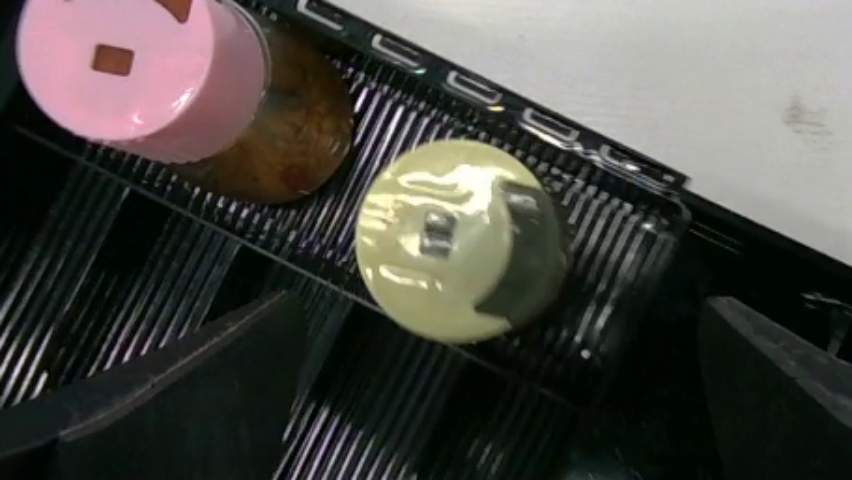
Question: Work out how far the black tray at x=81, y=258 is from the camera's viewpoint.
Answer: 0.258 m

Question: For a two-finger grasp, how wide is the pink-capped bottle at x=148, y=66?
Answer: 0.042 m

Question: Please estimate how far the pink-capped bottle at x=148, y=66 lies from the black tray at x=81, y=258.
Answer: 0.126 m

Question: distance from camera to the pink-capped bottle at x=148, y=66?
Answer: 0.167 m

